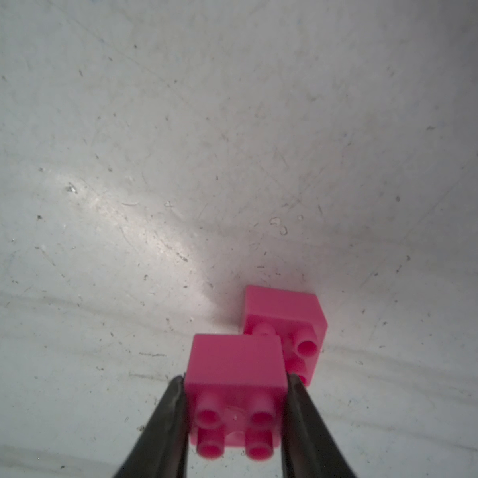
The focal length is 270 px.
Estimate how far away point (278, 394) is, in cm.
8.0
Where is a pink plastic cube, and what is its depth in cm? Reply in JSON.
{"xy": [236, 385], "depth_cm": 7.9}
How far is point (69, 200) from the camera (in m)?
0.108
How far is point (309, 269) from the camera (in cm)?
11.4
